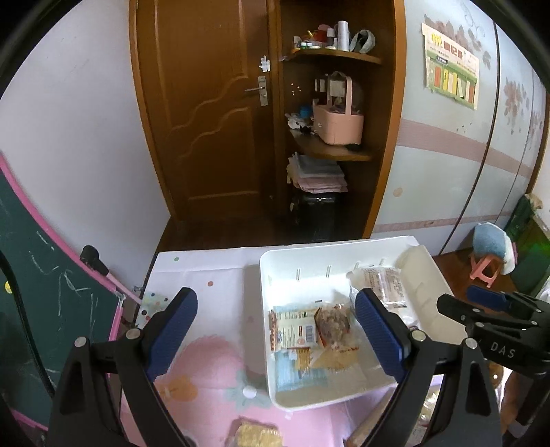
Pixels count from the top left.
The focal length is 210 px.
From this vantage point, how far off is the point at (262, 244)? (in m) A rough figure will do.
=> 1.39 m
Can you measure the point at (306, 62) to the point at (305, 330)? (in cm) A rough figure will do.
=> 130 cm
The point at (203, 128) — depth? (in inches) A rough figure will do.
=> 46 in
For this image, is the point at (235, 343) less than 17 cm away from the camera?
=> no
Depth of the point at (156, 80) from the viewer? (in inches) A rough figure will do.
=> 35 in
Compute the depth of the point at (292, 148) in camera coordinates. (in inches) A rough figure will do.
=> 51 in
